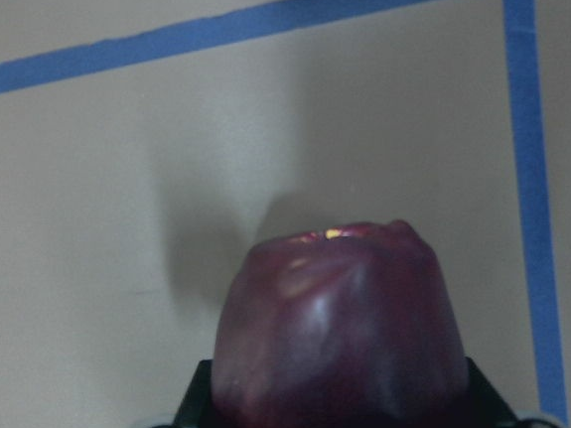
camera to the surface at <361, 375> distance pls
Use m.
0.126 m.

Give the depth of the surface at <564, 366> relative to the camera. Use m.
0.171 m.

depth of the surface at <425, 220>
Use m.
0.163 m.

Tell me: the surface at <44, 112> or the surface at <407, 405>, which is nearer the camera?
The surface at <407, 405>.

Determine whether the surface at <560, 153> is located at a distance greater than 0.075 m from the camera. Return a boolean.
True

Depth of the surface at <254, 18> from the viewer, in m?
0.152 m.

